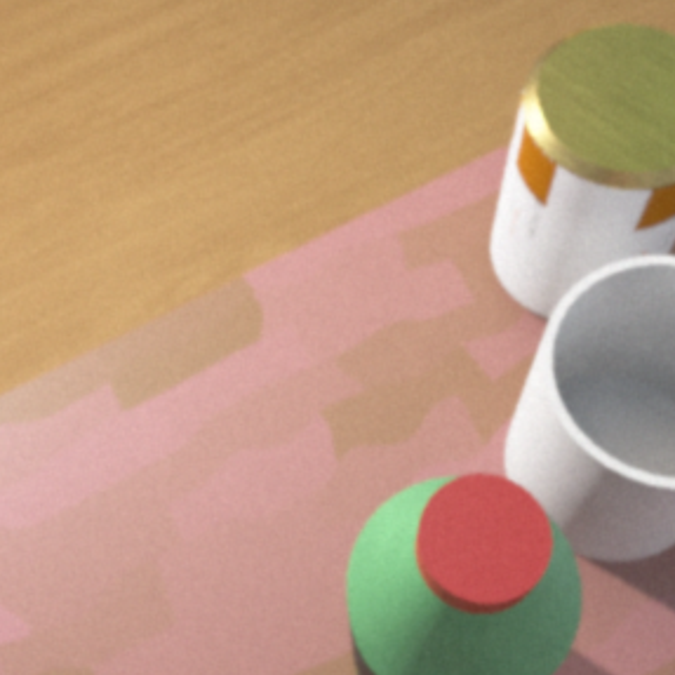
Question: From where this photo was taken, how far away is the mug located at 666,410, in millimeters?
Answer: 419 mm

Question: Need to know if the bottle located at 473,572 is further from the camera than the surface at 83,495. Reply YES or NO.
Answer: NO

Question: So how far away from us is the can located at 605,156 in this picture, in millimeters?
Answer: 348 mm

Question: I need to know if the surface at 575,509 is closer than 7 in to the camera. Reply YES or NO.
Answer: NO

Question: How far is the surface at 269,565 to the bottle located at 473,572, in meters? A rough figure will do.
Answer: 0.20 m

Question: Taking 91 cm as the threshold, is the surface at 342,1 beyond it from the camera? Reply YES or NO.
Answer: YES

